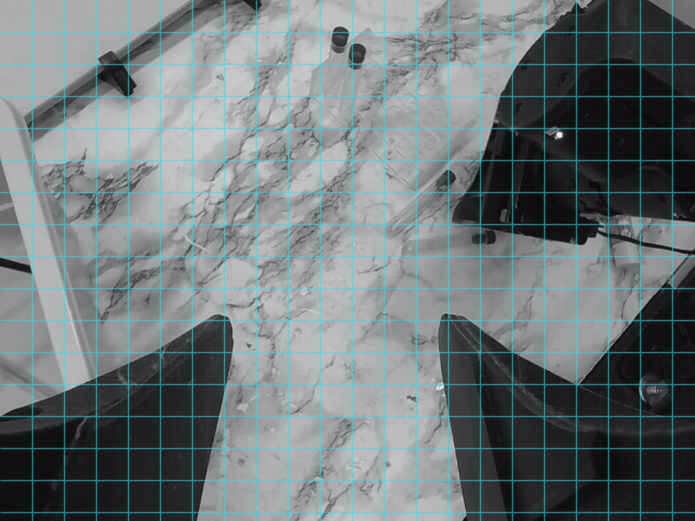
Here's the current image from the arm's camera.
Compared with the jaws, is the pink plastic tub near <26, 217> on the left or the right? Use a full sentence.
For alignment with the pink plastic tub near <26, 217>, the direction of travel is left.
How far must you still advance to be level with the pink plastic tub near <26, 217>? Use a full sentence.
To be level with the pink plastic tub near <26, 217>, the gripper must still advance 8.1 cm.
